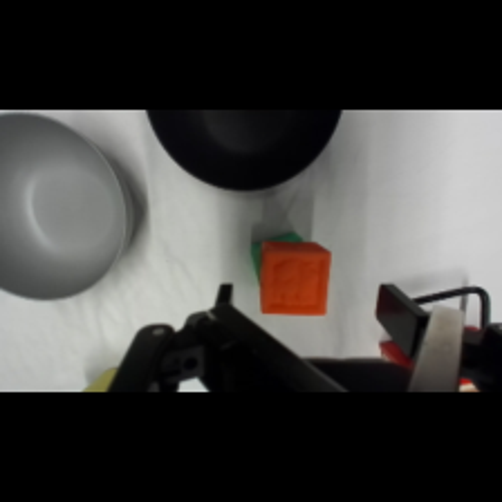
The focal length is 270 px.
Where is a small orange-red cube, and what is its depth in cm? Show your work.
Location: (294, 279)
Edges: (261, 279), (328, 279)
Size in pixels = 328 - 261 = 67 px
Actual size ~ 5.5 cm
Depth = focal length * actual size / size in pixels = 270 * 5.5 / 67 = 22.2 cm
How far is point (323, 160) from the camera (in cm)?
29.9
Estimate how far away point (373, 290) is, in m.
0.327
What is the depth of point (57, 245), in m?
0.316
